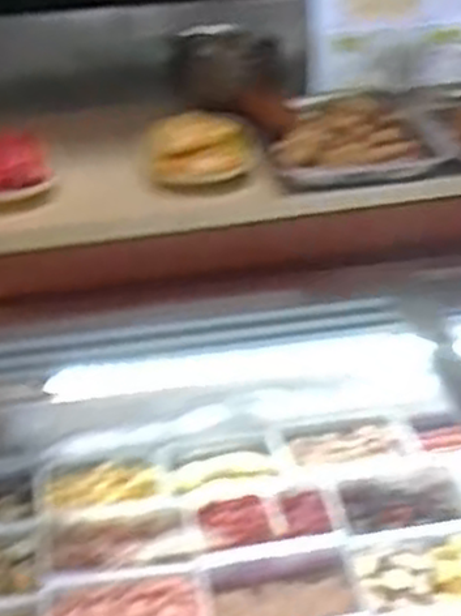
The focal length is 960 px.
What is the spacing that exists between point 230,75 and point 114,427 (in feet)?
1.959

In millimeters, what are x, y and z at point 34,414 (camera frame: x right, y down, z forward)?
(-262, 144, 1298)

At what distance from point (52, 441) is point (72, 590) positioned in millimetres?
246

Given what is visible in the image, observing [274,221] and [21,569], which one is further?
[274,221]

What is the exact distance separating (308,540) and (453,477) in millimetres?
233

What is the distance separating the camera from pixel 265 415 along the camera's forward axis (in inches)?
54.02

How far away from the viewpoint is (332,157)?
4.496ft

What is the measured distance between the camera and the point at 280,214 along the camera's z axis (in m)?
1.349

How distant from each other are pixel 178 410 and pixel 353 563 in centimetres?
34.3

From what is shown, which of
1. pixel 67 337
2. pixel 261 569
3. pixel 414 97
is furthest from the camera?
pixel 414 97

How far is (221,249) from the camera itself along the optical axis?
53.00 inches

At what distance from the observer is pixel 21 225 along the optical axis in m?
1.337

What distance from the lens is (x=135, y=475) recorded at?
4.402ft

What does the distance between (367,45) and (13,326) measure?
28.10 inches

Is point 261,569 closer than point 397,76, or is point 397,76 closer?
point 261,569

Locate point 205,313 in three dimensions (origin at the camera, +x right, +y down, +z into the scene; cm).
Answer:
(-3.4, 1.0, 135.3)

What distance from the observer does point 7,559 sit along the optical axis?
119.4cm

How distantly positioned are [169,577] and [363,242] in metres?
0.542

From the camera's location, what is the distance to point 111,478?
1.332 metres

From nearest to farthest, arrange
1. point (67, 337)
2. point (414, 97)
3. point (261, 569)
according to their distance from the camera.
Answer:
point (261, 569) < point (67, 337) < point (414, 97)

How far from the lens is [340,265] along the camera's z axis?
137.0 centimetres

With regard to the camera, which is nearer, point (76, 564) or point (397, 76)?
point (76, 564)

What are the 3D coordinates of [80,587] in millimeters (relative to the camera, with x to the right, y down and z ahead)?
(-179, 335, 1133)
